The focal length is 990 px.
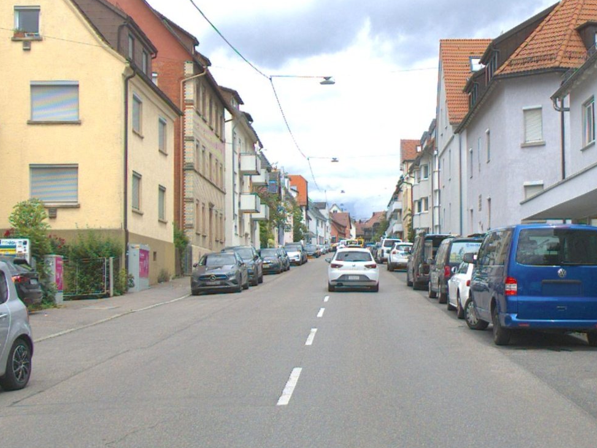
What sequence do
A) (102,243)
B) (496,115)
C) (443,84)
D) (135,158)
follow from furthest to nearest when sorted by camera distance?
1. (443,84)
2. (496,115)
3. (135,158)
4. (102,243)

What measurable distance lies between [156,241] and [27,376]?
30.6 meters

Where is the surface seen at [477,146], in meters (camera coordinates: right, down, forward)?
(9.06, -3.75, 49.82)

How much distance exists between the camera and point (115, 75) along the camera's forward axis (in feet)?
122

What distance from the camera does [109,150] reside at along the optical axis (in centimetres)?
3686

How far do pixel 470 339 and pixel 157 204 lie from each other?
90.9 ft

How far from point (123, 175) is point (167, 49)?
18.1m

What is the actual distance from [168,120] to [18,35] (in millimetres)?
9274

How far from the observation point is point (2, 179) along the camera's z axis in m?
37.0

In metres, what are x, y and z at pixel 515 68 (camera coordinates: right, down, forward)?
(8.99, -6.13, 40.57)

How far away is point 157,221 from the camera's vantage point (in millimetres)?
43127

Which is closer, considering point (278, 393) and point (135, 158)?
point (278, 393)

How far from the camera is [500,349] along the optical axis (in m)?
15.3

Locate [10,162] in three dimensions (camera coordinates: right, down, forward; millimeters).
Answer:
(-10404, -2112, 37029)

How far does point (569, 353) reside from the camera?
14.8m

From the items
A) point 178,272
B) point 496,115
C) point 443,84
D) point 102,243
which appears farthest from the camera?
point 443,84

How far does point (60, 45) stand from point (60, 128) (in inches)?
114

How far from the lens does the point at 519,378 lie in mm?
11642

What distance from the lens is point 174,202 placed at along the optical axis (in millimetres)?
46985

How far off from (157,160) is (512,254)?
29303 mm

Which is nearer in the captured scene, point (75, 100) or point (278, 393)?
point (278, 393)

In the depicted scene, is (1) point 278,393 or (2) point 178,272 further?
(2) point 178,272

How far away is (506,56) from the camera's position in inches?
1688
